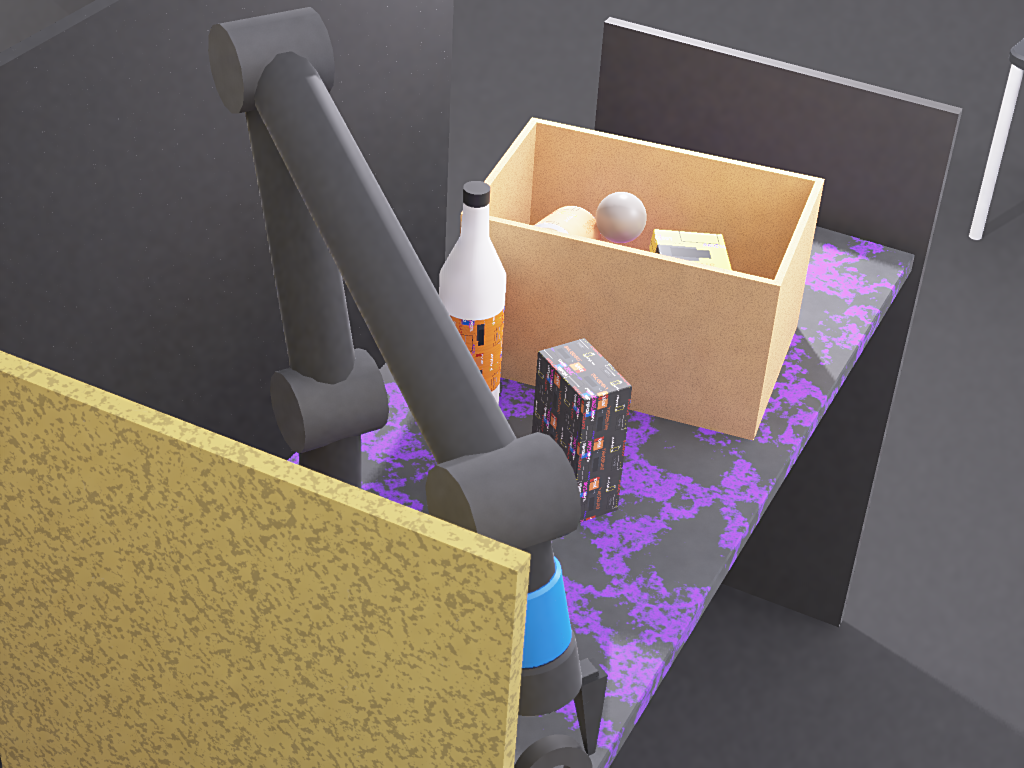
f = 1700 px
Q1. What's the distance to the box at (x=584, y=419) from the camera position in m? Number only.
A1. 1.79

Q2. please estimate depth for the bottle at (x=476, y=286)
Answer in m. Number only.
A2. 1.90

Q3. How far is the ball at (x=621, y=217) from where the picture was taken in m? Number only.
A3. 2.06

